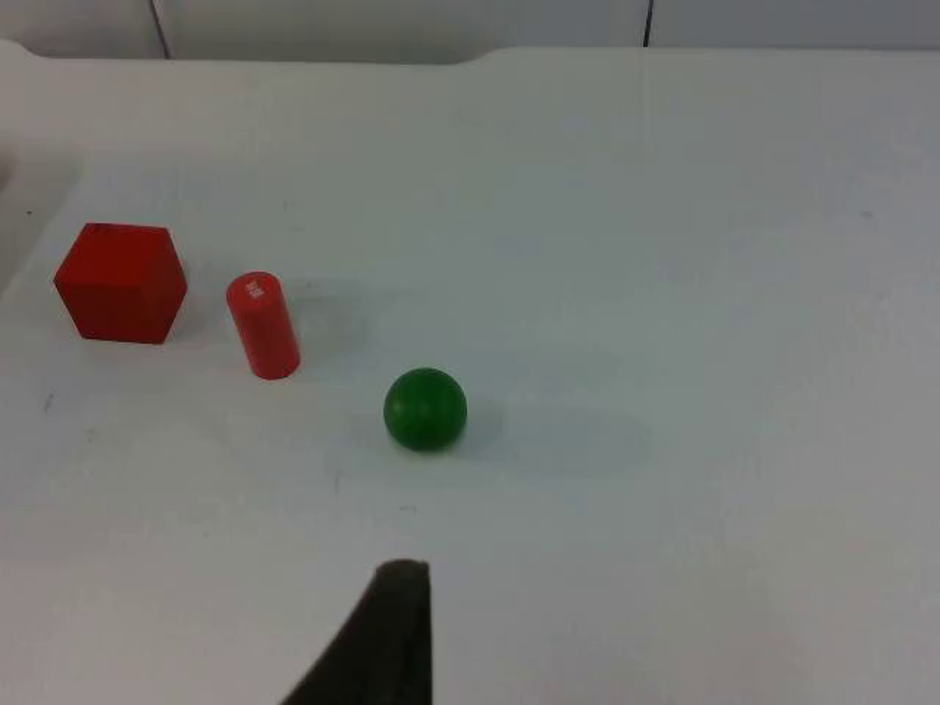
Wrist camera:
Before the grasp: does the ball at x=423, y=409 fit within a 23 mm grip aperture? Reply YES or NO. NO
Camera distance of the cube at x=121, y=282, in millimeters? The depth is 493 mm.
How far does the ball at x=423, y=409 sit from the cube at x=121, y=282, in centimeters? It comes to 18.6 cm.
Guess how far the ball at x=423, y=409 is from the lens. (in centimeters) Its depth is about 44.9 cm.
